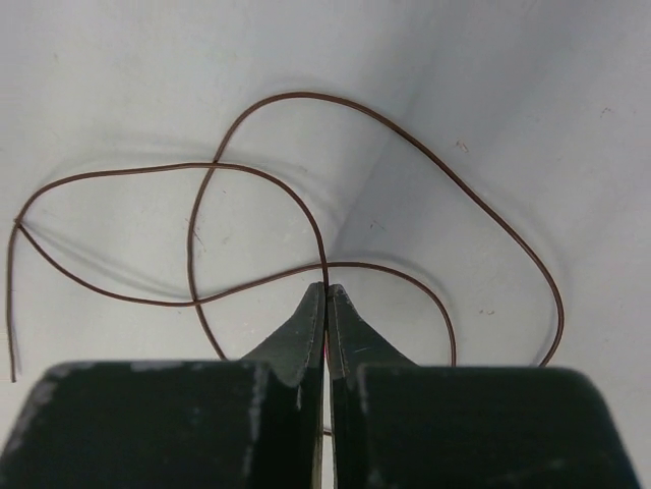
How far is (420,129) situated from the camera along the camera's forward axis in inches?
5.20

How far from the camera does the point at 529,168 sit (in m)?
0.13

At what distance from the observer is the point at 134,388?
3.3 cm

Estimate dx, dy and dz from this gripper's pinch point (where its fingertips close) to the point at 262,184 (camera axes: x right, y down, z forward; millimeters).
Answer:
(-24, -40, 1)

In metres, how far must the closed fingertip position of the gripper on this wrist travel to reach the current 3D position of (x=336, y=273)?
0.01

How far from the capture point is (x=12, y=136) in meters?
0.16

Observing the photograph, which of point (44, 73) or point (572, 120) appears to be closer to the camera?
point (572, 120)

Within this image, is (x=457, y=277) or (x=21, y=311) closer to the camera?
(x=457, y=277)

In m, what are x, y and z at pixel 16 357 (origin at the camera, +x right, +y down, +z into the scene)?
(-0.175, 0.061, 0.219)

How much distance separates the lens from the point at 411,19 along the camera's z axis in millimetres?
119

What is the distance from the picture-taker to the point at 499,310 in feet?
0.51

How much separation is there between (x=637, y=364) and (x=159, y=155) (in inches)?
8.01

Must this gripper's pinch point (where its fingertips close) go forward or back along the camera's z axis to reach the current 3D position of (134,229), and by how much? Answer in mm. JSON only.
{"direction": "forward", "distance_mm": 19}

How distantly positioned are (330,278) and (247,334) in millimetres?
51

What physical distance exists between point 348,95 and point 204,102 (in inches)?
2.03

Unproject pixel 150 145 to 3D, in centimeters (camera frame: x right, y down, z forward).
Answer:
(-6.9, -3.9, 15.1)

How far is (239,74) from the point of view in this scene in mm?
135

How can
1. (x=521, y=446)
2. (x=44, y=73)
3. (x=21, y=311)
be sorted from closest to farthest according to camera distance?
1. (x=521, y=446)
2. (x=44, y=73)
3. (x=21, y=311)

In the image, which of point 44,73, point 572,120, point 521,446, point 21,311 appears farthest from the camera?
point 21,311

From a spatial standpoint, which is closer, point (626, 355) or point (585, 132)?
point (585, 132)

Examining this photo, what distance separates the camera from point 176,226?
0.540ft

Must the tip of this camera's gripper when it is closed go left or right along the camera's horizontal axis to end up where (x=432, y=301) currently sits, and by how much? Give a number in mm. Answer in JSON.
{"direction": "right", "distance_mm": 42}

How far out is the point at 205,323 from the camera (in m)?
0.18

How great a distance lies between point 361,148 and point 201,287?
93mm

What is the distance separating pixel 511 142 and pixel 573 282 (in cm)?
5.9

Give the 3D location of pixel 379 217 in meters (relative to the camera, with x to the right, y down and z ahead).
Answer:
(0.018, -0.011, 0.148)

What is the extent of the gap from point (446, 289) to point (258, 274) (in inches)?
3.00
